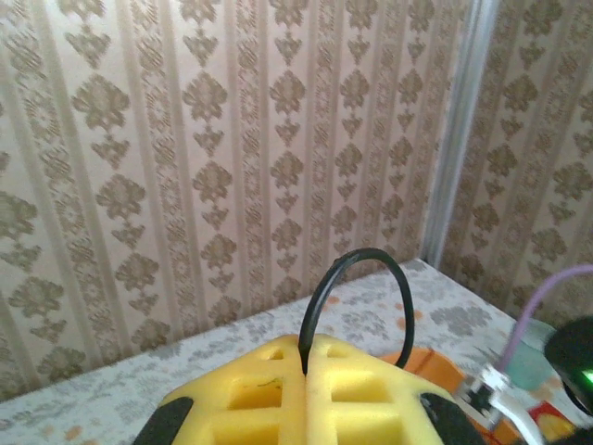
Input: What is the distance between the camera and point column 389, row 171? I need it in inches.
Output: It's about 31.5 inches away.
Input: Can you tell how far point column 541, row 32 is from the camera? I need it in inches.
Output: Depth: 25.5 inches.
Input: Point column 6, row 320 vs point column 513, row 291, which is nearer the lens?
Output: Should be point column 6, row 320.
Input: Which is the far one, point column 373, row 393 or point column 572, row 324?
Output: Point column 572, row 324 is more distant.
